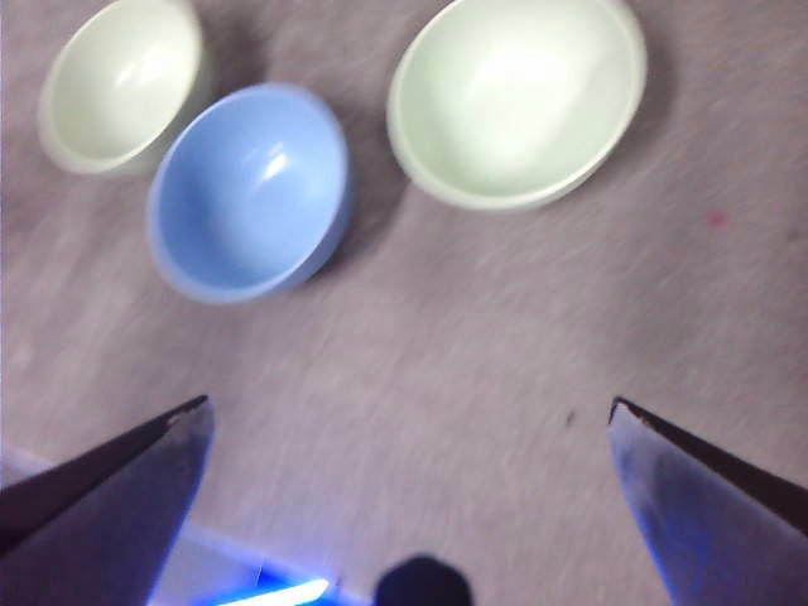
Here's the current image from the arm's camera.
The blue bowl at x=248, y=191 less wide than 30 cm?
yes
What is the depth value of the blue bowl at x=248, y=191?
It's 41.2 cm away.
